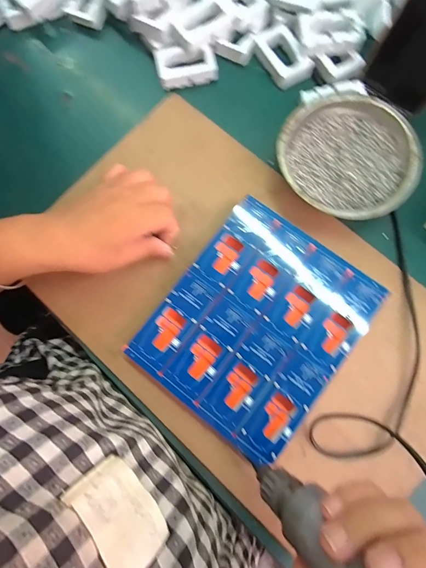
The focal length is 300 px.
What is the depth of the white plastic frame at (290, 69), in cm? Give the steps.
Edges: (264, 30), (301, 82)
True span ~ 7.2 cm
Apparent span = sqrt((301 - 264)**2 + (82 - 30)**2) = 64 px
Depth = focal length * true span / apparent span = 300 * 7.2 / 64 = 33.8 cm
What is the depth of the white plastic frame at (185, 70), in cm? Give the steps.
Edges: (155, 68), (218, 68)
True span ~ 7.1 cm
Apparent span = 218 - 155 = 63 px
Depth = focal length * true span / apparent span = 300 * 7.1 / 63 = 33.8 cm
